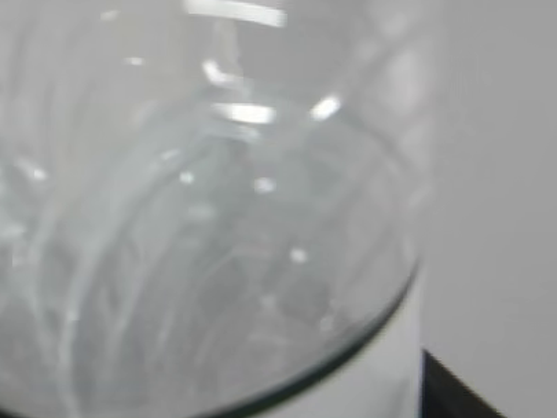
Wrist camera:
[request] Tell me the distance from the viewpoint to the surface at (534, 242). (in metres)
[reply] Around 0.330 m.
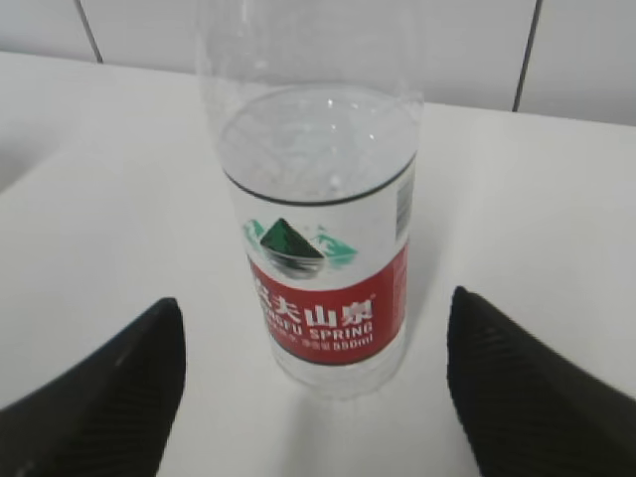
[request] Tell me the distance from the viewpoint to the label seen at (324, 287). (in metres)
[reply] Around 0.164 m.
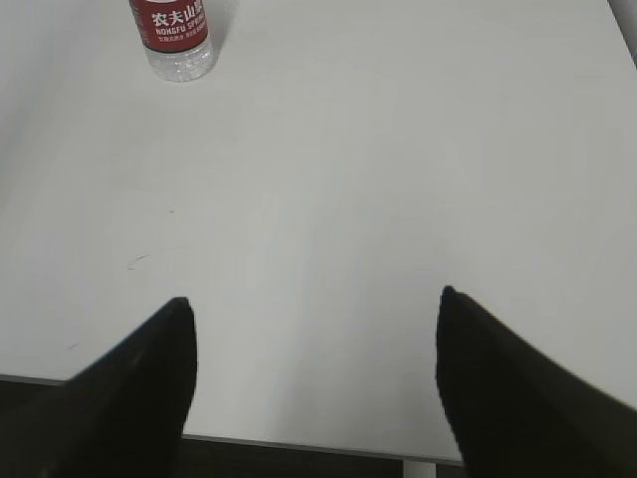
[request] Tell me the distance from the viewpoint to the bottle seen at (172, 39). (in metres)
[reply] Around 0.452 m.
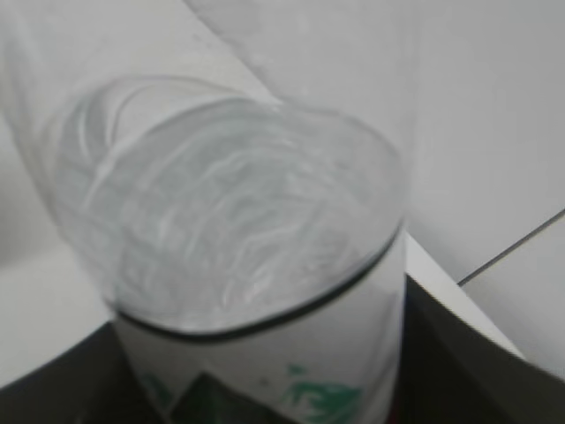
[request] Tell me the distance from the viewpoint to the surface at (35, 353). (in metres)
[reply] Around 0.180 m.
